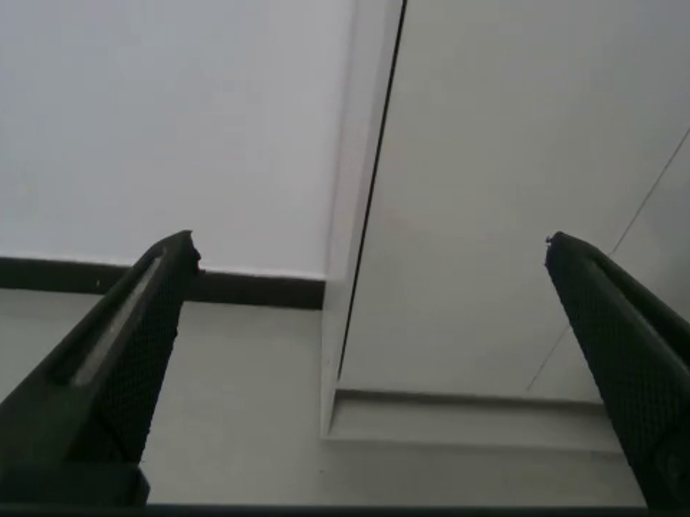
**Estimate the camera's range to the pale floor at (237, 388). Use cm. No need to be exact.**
58 cm.

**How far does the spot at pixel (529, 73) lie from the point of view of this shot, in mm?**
I'd estimate 286 mm.

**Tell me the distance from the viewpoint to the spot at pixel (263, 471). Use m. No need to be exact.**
It's roughly 0.51 m from the lens.

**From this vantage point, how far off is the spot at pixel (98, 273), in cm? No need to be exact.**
It's 62 cm away.

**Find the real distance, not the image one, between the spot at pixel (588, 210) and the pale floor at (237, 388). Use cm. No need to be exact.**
I get 44 cm.

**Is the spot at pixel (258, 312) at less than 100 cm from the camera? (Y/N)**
Y

